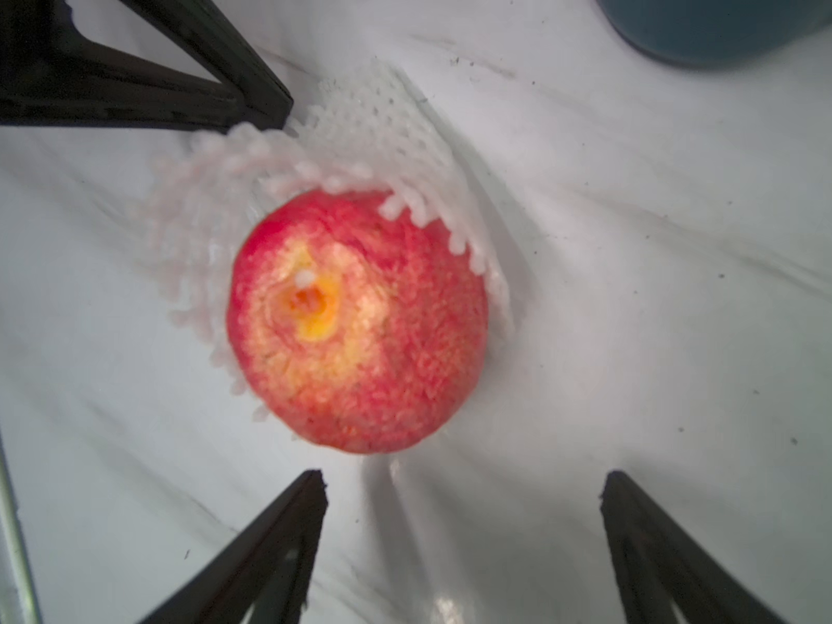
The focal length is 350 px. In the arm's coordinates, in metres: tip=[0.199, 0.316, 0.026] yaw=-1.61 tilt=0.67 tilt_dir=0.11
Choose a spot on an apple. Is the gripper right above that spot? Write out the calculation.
Apple: pixel (358, 323)
Where the gripper would land: (470, 482)
Error right in the image: about -0.020 m
Error up in the image: about 0.040 m
Image right, in the arm's axes = (cos(yaw), sin(yaw)) = (cos(-1.61), sin(-1.61)) = (-0.039, -0.999)
Image up, in the arm's axes = (-sin(yaw), cos(yaw)) = (0.999, -0.039)
Move = error right * image right + error up * image up = -0.020 * (-0.039, -0.999) + 0.040 * (0.999, -0.039) = (0.041, 0.018) m
Goal = tip + move = (0.199, 0.316) + (0.041, 0.018) = (0.240, 0.334) m
Length of the move = sqrt(0.041^2 + 0.018^2) = 0.045 m
Lined up (within 0.02 m)? 0.045 >= 0.02, so no
